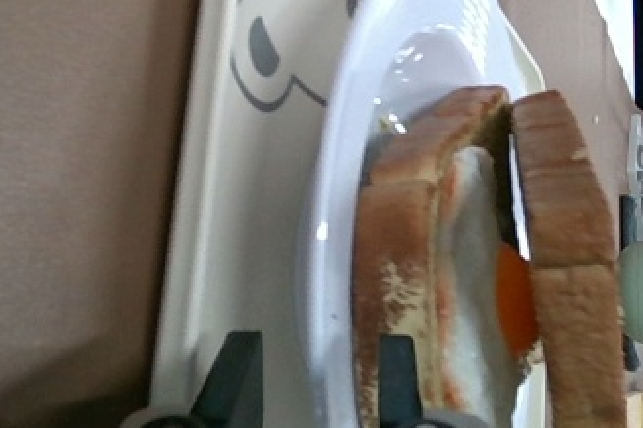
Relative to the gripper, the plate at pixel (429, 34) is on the right.
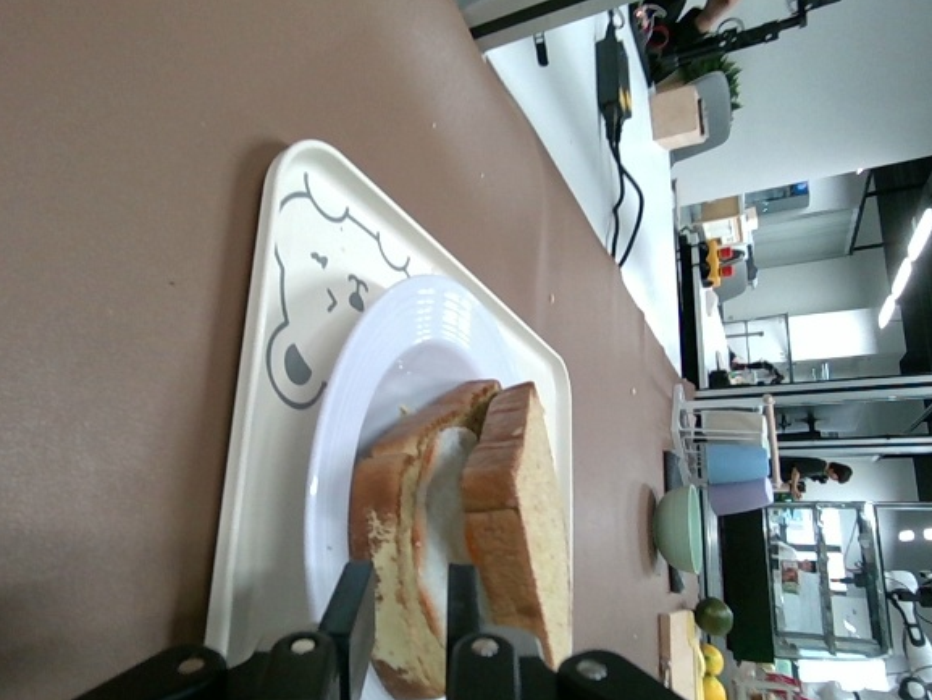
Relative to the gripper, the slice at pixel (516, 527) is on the right.
